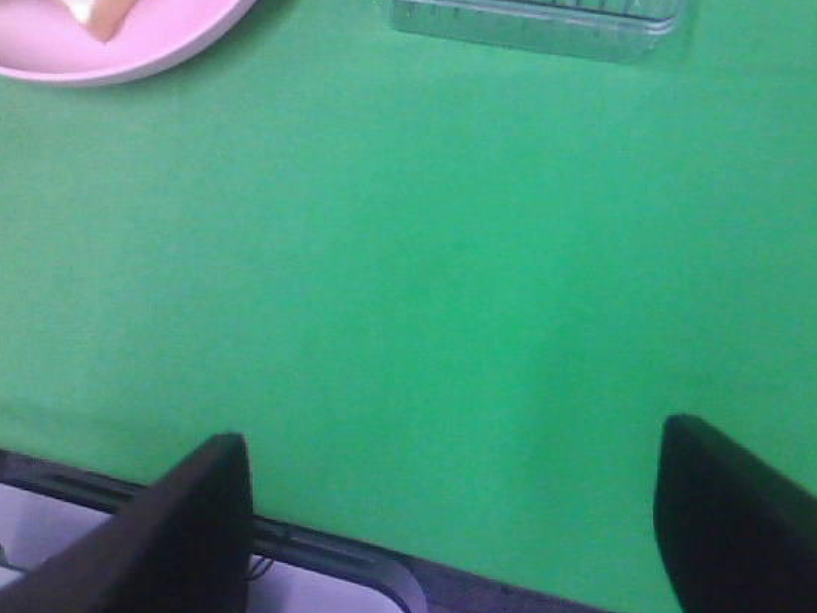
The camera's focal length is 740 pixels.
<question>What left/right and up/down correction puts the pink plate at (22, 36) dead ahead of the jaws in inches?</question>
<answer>left 7.5 inches; up 2.3 inches</answer>
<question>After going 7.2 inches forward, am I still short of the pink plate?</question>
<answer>yes</answer>
